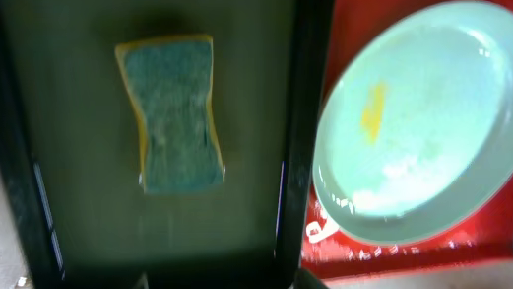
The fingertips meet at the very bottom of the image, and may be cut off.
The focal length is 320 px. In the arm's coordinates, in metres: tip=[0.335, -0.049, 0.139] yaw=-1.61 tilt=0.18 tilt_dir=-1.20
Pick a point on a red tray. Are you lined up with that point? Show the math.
Red tray: pixel (477, 242)
Where the gripper would land: (190, 155)
Gap right in the picture ≈ 0.292 m
Gap up in the picture ≈ -0.118 m
Picture right, in the arm's axes = (cos(yaw), sin(yaw)) = (cos(-1.61), sin(-1.61)) = (-0.039, -0.999)
Picture up, in the arm's axes = (-sin(yaw), cos(yaw)) = (0.999, -0.039)
Move = gap right × picture right + gap up × picture up = 0.292 × (-0.039, -0.999) + (-0.118) × (0.999, -0.039) = (-0.129, -0.287) m
Target = tip + move = (0.335, -0.049) + (-0.129, -0.287) = (0.206, -0.336) m
Length of the move = √((-0.129)² + (-0.287)²) = 0.315 m
Lined up (within 0.02 m)? 0.315 ≥ 0.02, so no
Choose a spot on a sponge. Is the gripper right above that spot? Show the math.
Sponge: pixel (164, 63)
Where the gripper would land: (190, 155)
Gap right in the picture ≈ -0.013 m
Gap up in the picture ≈ 0.057 m
Picture right, in the arm's axes = (cos(yaw), sin(yaw)) = (cos(-1.61), sin(-1.61)) = (-0.039, -0.999)
Picture up, in the arm's axes = (-sin(yaw), cos(yaw)) = (0.999, -0.039)
Move = gap right × picture right + gap up × picture up = -0.013 × (-0.039, -0.999) + 0.057 × (0.999, -0.039) = (0.057, 0.011) m
Target = tip + move = (0.335, -0.049) + (0.057, 0.011) = (0.392, -0.038) m
Length of the move = √(0.057² + 0.011²) = 0.058 m
Lined up (within 0.02 m)? 0.058 ≥ 0.02, so no
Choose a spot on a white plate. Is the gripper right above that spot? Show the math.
White plate: pixel (429, 122)
Where the gripper would land: (190, 155)
Gap right in the picture ≈ 0.194 m
Gap up in the picture ≈ 0.011 m
Picture right, in the arm's axes = (cos(yaw), sin(yaw)) = (cos(-1.61), sin(-1.61)) = (-0.039, -0.999)
Picture up, in the arm's axes = (-sin(yaw), cos(yaw)) = (0.999, -0.039)
Move = gap right × picture right + gap up × picture up = 0.194 × (-0.039, -0.999) + 0.011 × (0.999, -0.039) = (0.003, -0.194) m
Target = tip + move = (0.335, -0.049) + (0.003, -0.194) = (0.338, -0.243) m
Length of the move = √(0.003² + (-0.194)²) = 0.194 m
Lined up (within 0.02 m)? 0.194 ≥ 0.02, so no
